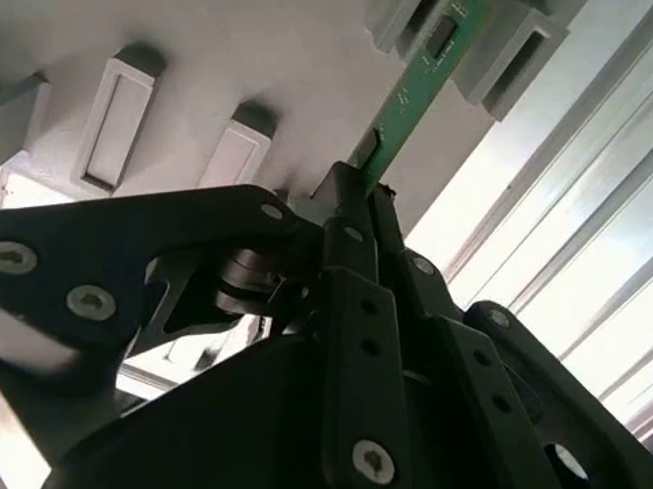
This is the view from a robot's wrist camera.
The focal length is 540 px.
The distance from the camera to the spot at pixel [10, 145] is 0.203 m.
Comparing the spot at pixel [619, 429] and the spot at pixel [209, 458], the smaller distance from the camera belongs to the spot at pixel [209, 458].
From the viewpoint of this photo, the spot at pixel [310, 327] is 0.096 m away.
When the spot at pixel [59, 64] and the spot at pixel [288, 395] are compared by camera distance, the farther is the spot at pixel [59, 64].
The direct distance between the spot at pixel [619, 429] and the spot at pixel [59, 64] works out to 0.212 m.
The camera sees the spot at pixel [217, 285] at a depth of 0.111 m.
A string stretched from the spot at pixel [217, 285] to the spot at pixel [209, 458] would measure 0.050 m.
